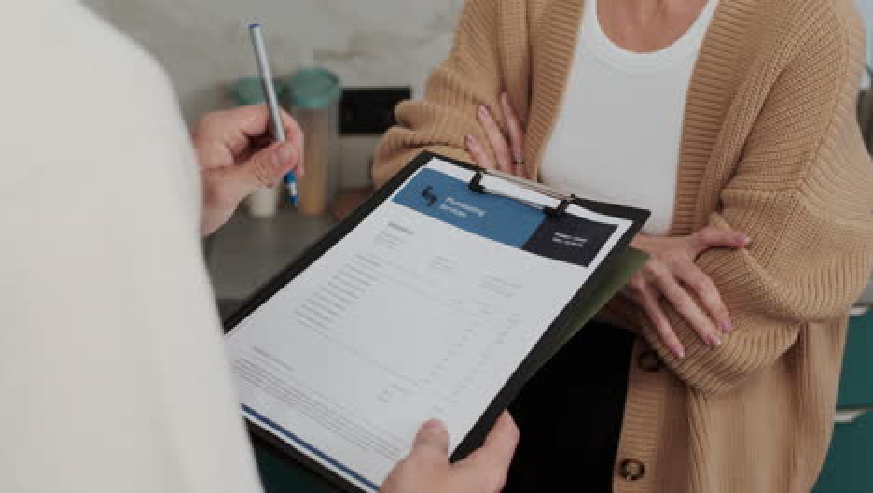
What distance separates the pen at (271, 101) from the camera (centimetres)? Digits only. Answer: 122.3
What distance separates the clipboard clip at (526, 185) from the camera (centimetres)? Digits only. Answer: 129.7
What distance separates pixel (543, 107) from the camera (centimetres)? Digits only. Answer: 149.7
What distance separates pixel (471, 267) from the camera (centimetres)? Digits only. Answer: 121.0
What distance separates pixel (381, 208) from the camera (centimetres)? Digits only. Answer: 127.1
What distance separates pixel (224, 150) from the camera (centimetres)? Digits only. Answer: 127.5
